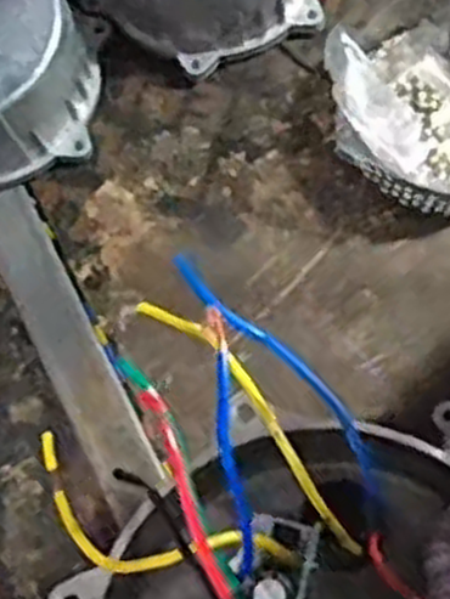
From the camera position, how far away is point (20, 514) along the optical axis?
1.857ft

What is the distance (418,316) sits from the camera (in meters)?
0.577

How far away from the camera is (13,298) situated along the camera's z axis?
1.955 feet

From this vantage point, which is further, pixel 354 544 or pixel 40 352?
pixel 40 352

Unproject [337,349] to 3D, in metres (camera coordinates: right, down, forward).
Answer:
(0.068, 0.030, 0.575)

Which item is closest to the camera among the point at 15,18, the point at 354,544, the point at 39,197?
the point at 354,544

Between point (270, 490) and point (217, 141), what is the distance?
0.340 m

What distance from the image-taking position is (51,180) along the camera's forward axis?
0.615 meters

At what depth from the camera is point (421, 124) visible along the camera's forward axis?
1.969ft

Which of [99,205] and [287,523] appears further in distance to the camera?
[99,205]

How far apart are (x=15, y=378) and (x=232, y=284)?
141 millimetres

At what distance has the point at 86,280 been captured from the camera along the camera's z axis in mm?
596

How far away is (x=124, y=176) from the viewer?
610mm

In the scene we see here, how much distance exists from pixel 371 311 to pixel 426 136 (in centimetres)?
11.8

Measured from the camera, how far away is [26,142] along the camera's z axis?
1.903ft

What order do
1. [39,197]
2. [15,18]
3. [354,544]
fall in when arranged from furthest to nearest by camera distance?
[39,197]
[15,18]
[354,544]

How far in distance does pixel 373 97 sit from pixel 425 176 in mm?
63

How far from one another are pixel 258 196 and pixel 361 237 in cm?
7.0

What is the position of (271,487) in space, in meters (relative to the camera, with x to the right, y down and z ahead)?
(0.016, 0.062, 0.316)

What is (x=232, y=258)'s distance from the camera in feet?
1.946

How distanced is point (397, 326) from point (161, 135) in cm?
19.3

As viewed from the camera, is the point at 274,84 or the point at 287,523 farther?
the point at 274,84

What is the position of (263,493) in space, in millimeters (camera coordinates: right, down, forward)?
(13, 64, 315)
